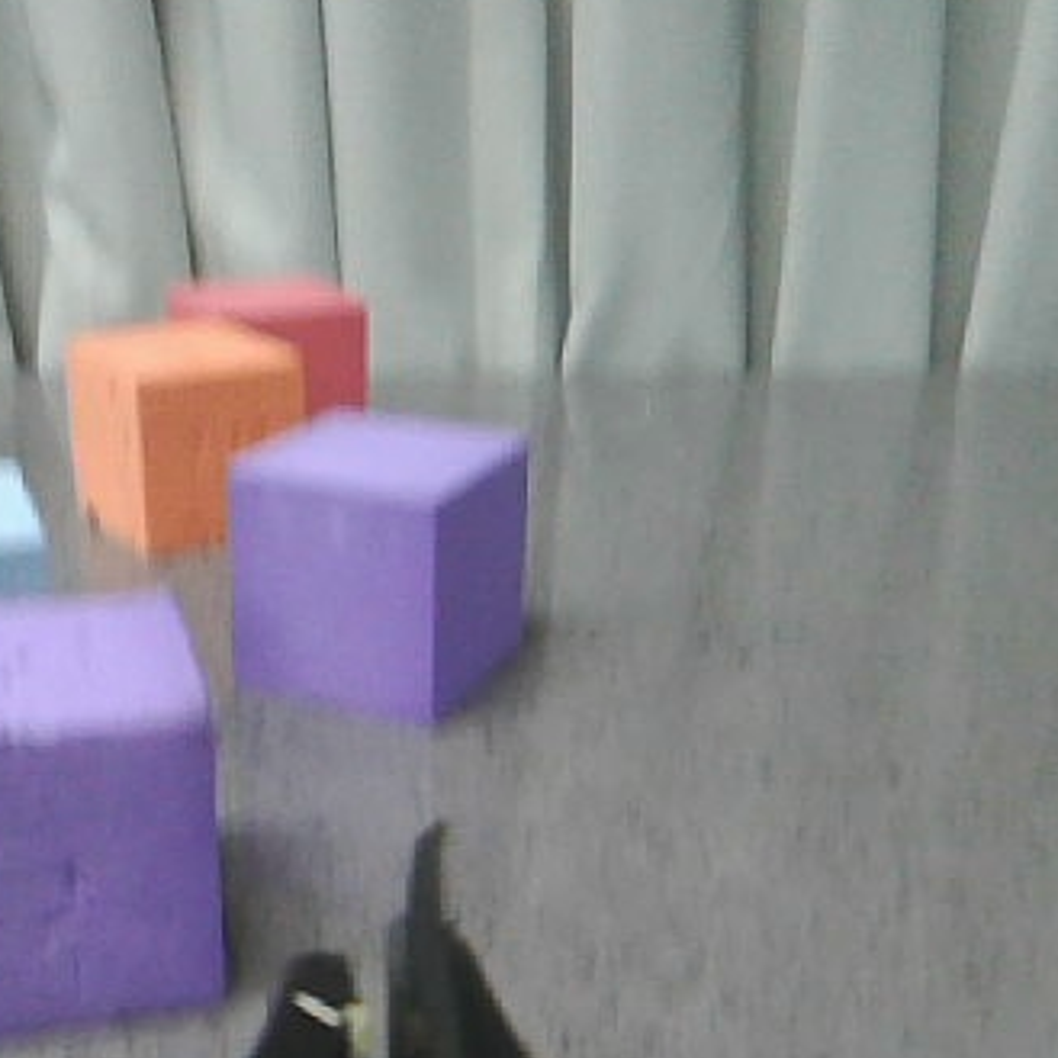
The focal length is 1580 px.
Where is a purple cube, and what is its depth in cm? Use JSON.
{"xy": [36, 728], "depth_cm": 26.5}
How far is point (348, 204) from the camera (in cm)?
73.8
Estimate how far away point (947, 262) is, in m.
0.75
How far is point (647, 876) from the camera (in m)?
0.33
